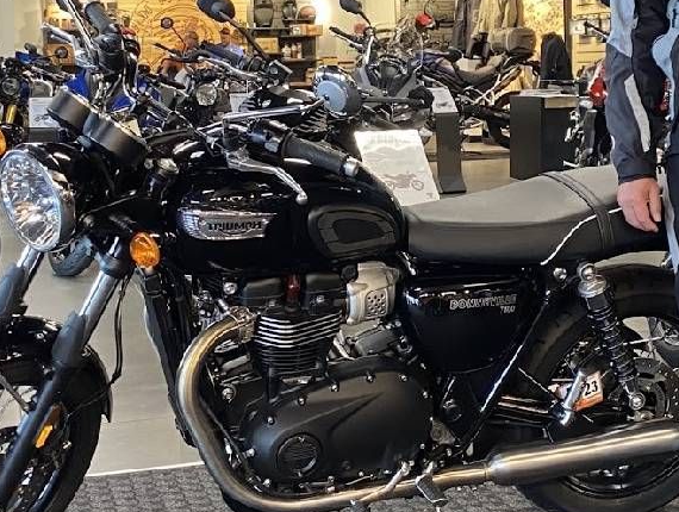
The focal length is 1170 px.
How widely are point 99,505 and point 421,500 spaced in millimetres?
752

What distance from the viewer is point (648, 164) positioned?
7.40 ft

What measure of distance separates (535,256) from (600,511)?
638mm

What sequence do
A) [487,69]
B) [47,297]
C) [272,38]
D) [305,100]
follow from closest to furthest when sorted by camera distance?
[305,100] < [47,297] < [487,69] < [272,38]

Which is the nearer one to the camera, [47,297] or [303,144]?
[303,144]

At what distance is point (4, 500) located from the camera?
224 cm

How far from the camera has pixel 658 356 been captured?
2.53m

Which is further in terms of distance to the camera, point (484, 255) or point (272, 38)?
point (272, 38)

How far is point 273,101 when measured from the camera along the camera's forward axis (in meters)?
3.04

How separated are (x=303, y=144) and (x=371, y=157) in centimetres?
308

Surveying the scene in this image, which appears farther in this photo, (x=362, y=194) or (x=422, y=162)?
(x=422, y=162)

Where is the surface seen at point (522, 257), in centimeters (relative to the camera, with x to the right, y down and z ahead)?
(36, 0, 228)

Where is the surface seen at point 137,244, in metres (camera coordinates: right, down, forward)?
(-0.35, -0.02, 2.05)

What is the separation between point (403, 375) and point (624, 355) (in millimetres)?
496

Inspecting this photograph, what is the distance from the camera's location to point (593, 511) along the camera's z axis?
2.54 meters

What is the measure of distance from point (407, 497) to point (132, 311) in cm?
285

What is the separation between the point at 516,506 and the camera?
2.72m

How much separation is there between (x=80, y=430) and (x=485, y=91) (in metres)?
8.72

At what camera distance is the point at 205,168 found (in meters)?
2.11

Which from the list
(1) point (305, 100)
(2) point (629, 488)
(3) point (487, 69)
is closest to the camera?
(1) point (305, 100)

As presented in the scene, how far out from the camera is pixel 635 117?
2243 mm

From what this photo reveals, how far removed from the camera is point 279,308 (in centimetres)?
215

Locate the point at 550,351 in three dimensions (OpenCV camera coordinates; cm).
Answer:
(43, 20, 240)
